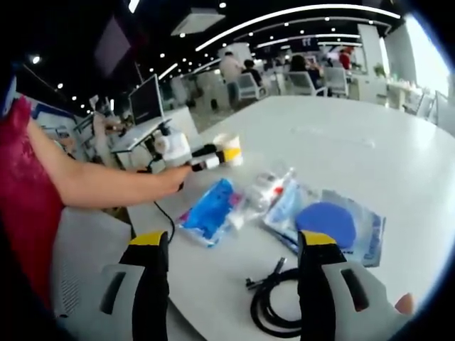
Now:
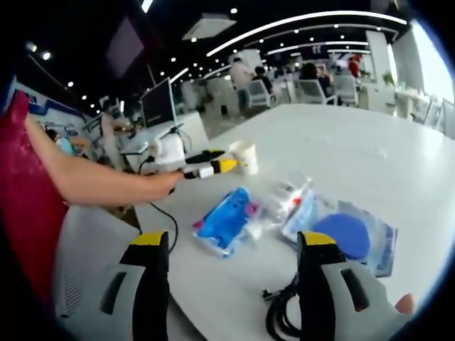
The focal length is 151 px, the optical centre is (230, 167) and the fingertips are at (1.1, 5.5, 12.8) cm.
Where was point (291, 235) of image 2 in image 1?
[273, 224]
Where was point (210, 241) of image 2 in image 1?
[195, 231]
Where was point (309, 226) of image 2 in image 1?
[292, 216]
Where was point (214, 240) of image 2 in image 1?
[199, 230]
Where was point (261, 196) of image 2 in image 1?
[244, 186]
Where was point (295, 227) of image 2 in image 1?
[277, 216]
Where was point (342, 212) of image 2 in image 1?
[325, 200]
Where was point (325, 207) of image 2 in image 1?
[308, 196]
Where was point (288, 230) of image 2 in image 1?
[271, 219]
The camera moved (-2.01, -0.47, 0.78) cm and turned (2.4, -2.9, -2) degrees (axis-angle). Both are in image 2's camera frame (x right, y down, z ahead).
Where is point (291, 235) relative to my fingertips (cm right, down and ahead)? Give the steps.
Match in image 1: (273, 224)
Lens distortion: too large to triangulate
Depth by eye ~ 21.5 cm
Right of the camera ~ 9.9 cm
Down from the camera ~ 11.1 cm
Offset = (right, down, depth) - fingertips = (9.9, 11.1, 21.5) - (1.1, 5.5, 12.8) = (8.8, 5.6, 8.7) cm
Between the fingers? no
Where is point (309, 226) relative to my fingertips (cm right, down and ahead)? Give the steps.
Match in image 1: (292, 216)
Lens distortion: too large to triangulate
Depth by eye ~ 22.0 cm
Right of the camera ~ 13.6 cm
Down from the camera ~ 10.2 cm
Offset = (right, down, depth) - fingertips = (13.6, 10.2, 22.0) - (1.1, 5.5, 12.8) = (12.5, 4.7, 9.2) cm
Between the fingers? no
